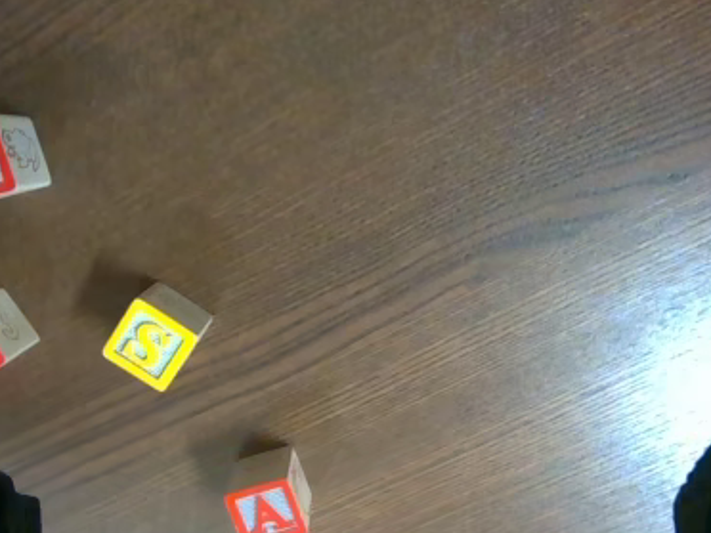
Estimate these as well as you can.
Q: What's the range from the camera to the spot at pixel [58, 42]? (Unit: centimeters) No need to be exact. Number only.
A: 26
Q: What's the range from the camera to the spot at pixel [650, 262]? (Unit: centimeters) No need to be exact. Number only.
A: 28
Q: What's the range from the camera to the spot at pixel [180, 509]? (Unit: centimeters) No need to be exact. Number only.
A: 30
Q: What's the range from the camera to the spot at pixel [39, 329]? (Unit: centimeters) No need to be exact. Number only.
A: 28
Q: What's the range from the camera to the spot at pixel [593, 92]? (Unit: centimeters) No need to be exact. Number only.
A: 27
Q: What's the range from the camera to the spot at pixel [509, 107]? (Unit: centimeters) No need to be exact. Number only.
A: 27
